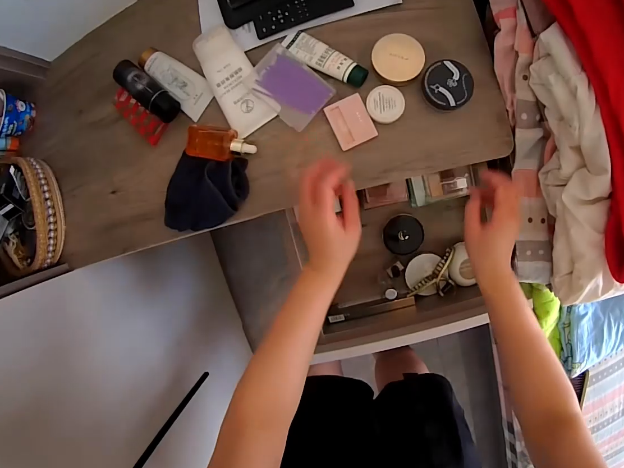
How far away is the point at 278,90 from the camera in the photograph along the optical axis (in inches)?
17.50

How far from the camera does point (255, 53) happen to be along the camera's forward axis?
0.448 metres

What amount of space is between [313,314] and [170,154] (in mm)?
324

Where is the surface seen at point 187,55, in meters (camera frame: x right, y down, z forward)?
(-0.209, -0.269, 0.465)

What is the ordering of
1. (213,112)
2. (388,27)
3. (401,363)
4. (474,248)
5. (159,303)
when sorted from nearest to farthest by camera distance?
(474,248)
(388,27)
(213,112)
(401,363)
(159,303)

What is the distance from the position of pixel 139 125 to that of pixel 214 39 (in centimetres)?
18.2

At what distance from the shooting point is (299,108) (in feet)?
1.465

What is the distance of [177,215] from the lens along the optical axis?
0.487m

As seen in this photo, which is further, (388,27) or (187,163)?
(187,163)

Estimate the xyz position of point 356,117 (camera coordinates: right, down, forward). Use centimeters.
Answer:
(5.4, -15.2, 43.5)

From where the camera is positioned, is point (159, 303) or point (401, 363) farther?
point (159, 303)

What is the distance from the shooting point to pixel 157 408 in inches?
27.15

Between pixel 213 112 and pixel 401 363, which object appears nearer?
pixel 213 112

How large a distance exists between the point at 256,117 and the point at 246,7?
6.95 inches

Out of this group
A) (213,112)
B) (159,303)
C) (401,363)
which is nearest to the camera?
(213,112)

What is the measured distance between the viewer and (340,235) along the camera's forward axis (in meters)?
0.388

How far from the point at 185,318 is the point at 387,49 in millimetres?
834

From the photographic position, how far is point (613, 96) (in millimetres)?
223

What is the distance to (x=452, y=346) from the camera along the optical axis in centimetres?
126.4

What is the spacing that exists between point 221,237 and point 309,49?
1.042 m

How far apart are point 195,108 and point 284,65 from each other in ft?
0.498

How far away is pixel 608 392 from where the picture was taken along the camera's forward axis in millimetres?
682

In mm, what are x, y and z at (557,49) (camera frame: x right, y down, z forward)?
(257, -206, 265)
